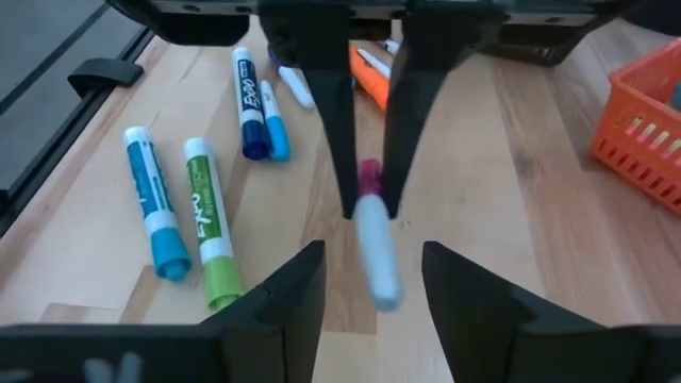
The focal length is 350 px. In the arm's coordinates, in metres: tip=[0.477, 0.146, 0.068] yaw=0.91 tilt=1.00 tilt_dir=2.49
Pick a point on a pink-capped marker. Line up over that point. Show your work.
Pink-capped marker: pixel (369, 217)
Spot straight below the gripper: (375, 251)
Offset right in the image ≈ -0.002 m
Offset up in the image ≈ 0.014 m
Image right, in the arm's axes = (cos(yaw), sin(yaw)) = (cos(0.91), sin(0.91)) = (0.614, 0.790)
Image up, in the arm's axes = (-sin(yaw), cos(yaw)) = (-0.790, 0.614)
Move = offset right × image right + offset up × image up = -0.002 × (0.614, 0.790) + 0.014 × (-0.790, 0.614) = (-0.012, 0.007) m
Goal = tip + move = (0.477, 0.146) + (-0.012, 0.007) = (0.465, 0.153) m
Distance to move = √((-0.012)² + 0.007²) = 0.014 m
Lined up to begin with (within 0.02 m)? 0.014 < 0.02, so yes
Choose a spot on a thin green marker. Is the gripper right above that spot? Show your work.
Thin green marker: pixel (220, 275)
Spot straight below the gripper: (375, 251)
Offset right in the image ≈ -0.074 m
Offset up in the image ≈ 0.020 m (measured parallel to the ground, though from here the point appears below the landing spot)
Image right, in the arm's axes = (cos(yaw), sin(yaw)) = (cos(0.91), sin(0.91)) = (0.614, 0.790)
Image up, in the arm's axes = (-sin(yaw), cos(yaw)) = (-0.790, 0.614)
Move = offset right × image right + offset up × image up = -0.074 × (0.614, 0.790) + 0.020 × (-0.790, 0.614) = (-0.061, -0.046) m
Goal = tip + move = (0.477, 0.146) + (-0.061, -0.046) = (0.416, 0.100) m
Distance to move = √((-0.061)² + (-0.046)²) = 0.076 m
Lined up (within 0.02 m)? 0.076 ≥ 0.02, so no
